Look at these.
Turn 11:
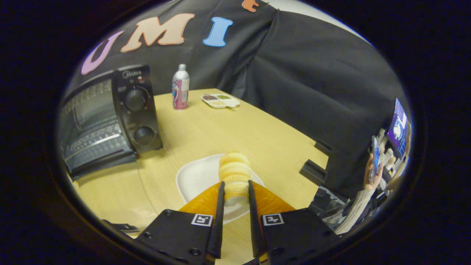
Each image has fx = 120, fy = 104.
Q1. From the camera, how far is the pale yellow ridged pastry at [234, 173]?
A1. 148mm

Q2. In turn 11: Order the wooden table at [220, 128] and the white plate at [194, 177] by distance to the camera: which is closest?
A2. The white plate

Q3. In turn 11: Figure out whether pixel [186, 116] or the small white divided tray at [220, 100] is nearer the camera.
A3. Pixel [186, 116]

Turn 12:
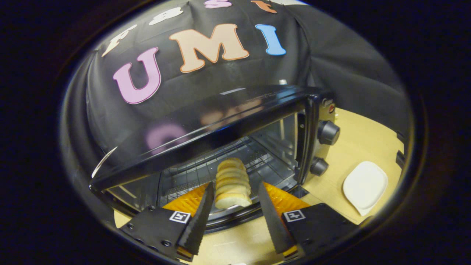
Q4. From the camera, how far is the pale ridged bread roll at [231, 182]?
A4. 142mm

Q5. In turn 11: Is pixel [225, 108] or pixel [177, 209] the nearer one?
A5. Pixel [177, 209]

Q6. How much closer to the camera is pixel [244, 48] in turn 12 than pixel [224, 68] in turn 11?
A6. 264mm

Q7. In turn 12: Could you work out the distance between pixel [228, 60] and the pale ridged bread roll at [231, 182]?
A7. 578mm

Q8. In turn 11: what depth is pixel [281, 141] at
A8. 376mm

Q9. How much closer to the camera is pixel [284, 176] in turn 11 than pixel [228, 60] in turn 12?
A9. 200mm

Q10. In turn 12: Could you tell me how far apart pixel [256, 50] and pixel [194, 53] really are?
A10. 319mm

